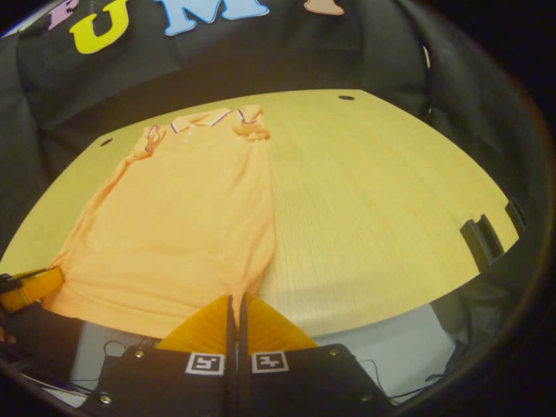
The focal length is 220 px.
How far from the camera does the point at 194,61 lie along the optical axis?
0.489 metres

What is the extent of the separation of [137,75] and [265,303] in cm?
82.3

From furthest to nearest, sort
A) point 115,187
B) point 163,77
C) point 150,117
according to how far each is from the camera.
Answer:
point 150,117 > point 163,77 > point 115,187

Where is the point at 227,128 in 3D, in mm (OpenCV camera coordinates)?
(-105, -201, 426)

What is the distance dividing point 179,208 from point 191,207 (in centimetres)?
1.9

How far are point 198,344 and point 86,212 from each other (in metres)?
0.332

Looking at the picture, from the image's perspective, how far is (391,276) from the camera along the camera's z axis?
0.564ft

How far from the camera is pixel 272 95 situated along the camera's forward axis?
620mm

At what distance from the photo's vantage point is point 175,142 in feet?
1.322

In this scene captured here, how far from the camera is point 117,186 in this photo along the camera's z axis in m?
0.299

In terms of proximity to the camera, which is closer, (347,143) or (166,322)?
(166,322)

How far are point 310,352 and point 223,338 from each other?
1.73 inches

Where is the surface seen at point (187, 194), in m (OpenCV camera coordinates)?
(-0.123, -0.022, 0.271)

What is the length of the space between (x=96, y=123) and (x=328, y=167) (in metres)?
0.877

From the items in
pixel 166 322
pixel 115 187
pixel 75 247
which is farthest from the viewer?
pixel 115 187

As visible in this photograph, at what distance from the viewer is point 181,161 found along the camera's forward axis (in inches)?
13.39

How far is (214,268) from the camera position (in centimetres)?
18.1

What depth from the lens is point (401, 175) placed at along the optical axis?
277 mm

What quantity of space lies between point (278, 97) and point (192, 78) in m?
0.297

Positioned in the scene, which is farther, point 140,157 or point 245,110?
point 245,110

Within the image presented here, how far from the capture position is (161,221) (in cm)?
23.4

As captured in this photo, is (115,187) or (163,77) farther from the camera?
(163,77)

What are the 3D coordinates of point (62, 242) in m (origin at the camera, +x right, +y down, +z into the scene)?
(-0.341, 0.065, 0.201)
